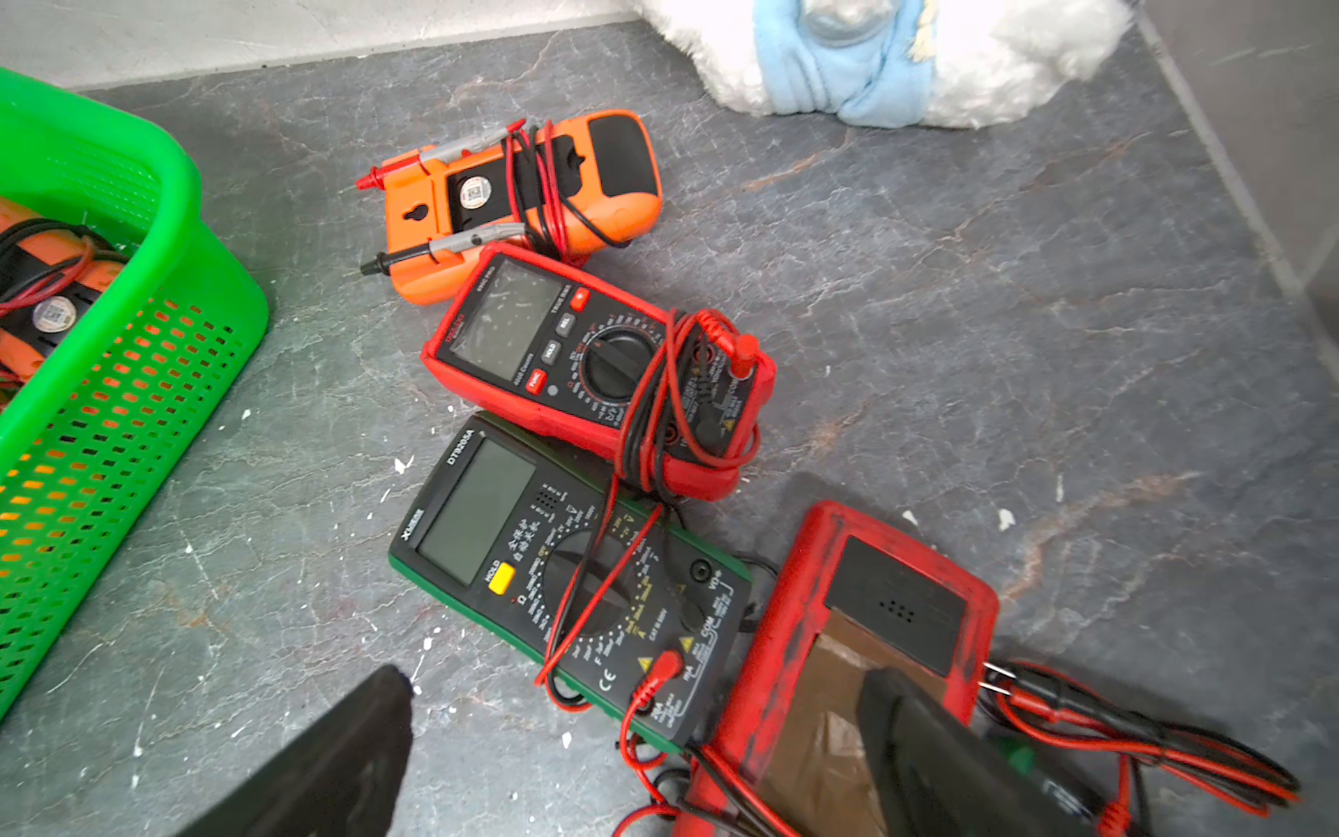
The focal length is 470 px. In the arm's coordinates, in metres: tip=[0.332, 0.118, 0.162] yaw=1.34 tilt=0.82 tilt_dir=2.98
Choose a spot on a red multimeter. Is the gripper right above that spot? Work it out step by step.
Red multimeter: at (546, 344)
Where the gripper would land: (666, 647)
Gap right in the image ~ -0.060 m
Gap up in the image ~ 0.129 m
Image right, in the arm's axes = (cos(yaw), sin(yaw)) = (cos(1.34), sin(1.34)) = (0.229, 0.973)
Image up, in the arm's axes = (-sin(yaw), cos(yaw)) = (-0.973, 0.229)
Move = gap right * image right + gap up * image up = -0.060 * (0.229, 0.973) + 0.129 * (-0.973, 0.229) = (-0.139, -0.029) m
New position = tip + move = (0.332, 0.118) + (-0.139, -0.029) = (0.193, 0.089) m
Length of the move = sqrt((-0.139)**2 + (-0.029)**2) = 0.142 m
Lined up (within 0.02 m)? 0.142 >= 0.02, so no
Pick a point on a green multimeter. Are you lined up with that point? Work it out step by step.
Green multimeter: at (499, 524)
Where the gripper would land: (666, 647)
Gap right in the image ~ -0.082 m
Gap up in the image ~ 0.048 m
Image right, in the arm's axes = (cos(yaw), sin(yaw)) = (cos(1.34), sin(1.34)) = (0.229, 0.973)
Image up, in the arm's axes = (-sin(yaw), cos(yaw)) = (-0.973, 0.229)
Move = gap right * image right + gap up * image up = -0.082 * (0.229, 0.973) + 0.048 * (-0.973, 0.229) = (-0.065, -0.069) m
New position = tip + move = (0.332, 0.118) + (-0.065, -0.069) = (0.267, 0.049) m
Length of the move = sqrt((-0.065)**2 + (-0.069)**2) = 0.095 m
Lined up (within 0.02 m)? 0.095 >= 0.02, so no
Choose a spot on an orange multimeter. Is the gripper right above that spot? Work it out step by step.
Orange multimeter: at (457, 190)
Where the gripper would land: (666, 647)
Gap right in the image ~ -0.126 m
Gap up in the image ~ 0.234 m
Image right, in the arm's axes = (cos(yaw), sin(yaw)) = (cos(1.34), sin(1.34)) = (0.229, 0.973)
Image up, in the arm's axes = (-sin(yaw), cos(yaw)) = (-0.973, 0.229)
Move = gap right * image right + gap up * image up = -0.126 * (0.229, 0.973) + 0.234 * (-0.973, 0.229) = (-0.257, -0.069) m
New position = tip + move = (0.332, 0.118) + (-0.257, -0.069) = (0.075, 0.049) m
Length of the move = sqrt((-0.257)**2 + (-0.069)**2) = 0.266 m
Lined up (within 0.02 m)? 0.266 >= 0.02, so no
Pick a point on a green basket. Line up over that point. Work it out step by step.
Green basket: at (100, 425)
Where the gripper would land: (666, 647)
Gap right in the image ~ -0.269 m
Gap up in the image ~ 0.086 m
Image right, in the arm's axes = (cos(yaw), sin(yaw)) = (cos(1.34), sin(1.34)) = (0.229, 0.973)
Image up, in the arm's axes = (-sin(yaw), cos(yaw)) = (-0.973, 0.229)
Move = gap right * image right + gap up * image up = -0.269 * (0.229, 0.973) + 0.086 * (-0.973, 0.229) = (-0.145, -0.242) m
New position = tip + move = (0.332, 0.118) + (-0.145, -0.242) = (0.187, -0.124) m
Length of the move = sqrt((-0.145)**2 + (-0.242)**2) = 0.282 m
Lined up before moving (within 0.02 m)? 0.282 >= 0.02, so no
